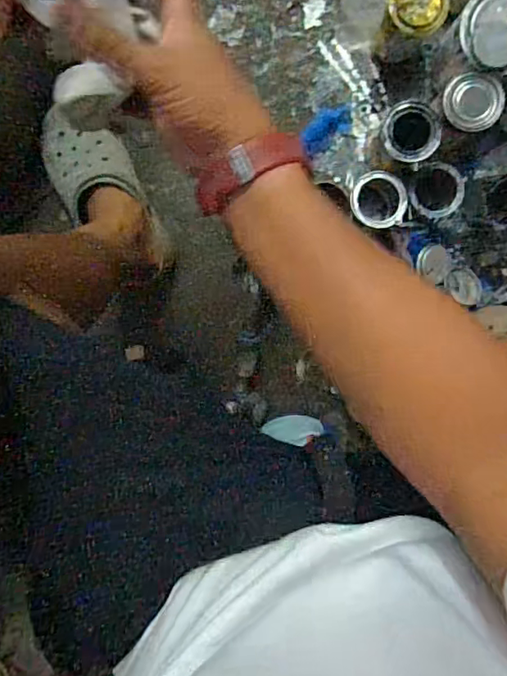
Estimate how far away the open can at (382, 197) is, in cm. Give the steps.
Opposite edges: (378, 170), (378, 232)
Physical span ~ 9.0 cm
Span in pixels = 232 - 170 = 62 px
Focal length ~ 530 px
Depth = focal length * physical span / span in pixels = 530 * 9.0 / 62 = 76.9 cm
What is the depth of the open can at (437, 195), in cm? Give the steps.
Opposite edges: (437, 161), (437, 221)
Physical span ~ 8.8 cm
Span in pixels = 221 - 161 = 60 px
Depth = focal length * physical span / span in pixels = 530 * 8.8 / 60 = 77.7 cm
